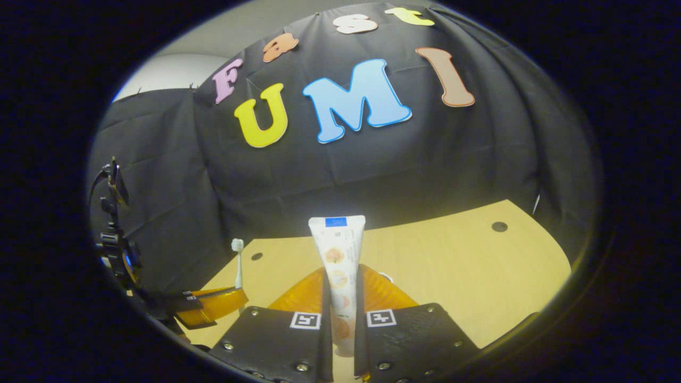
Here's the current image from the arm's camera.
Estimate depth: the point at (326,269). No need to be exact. 12 centimetres.
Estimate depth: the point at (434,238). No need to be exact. 41 centimetres.
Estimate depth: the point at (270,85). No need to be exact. 60 centimetres.
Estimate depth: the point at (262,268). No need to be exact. 48 centimetres.
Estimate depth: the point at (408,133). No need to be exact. 49 centimetres.
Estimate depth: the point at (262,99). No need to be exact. 63 centimetres.
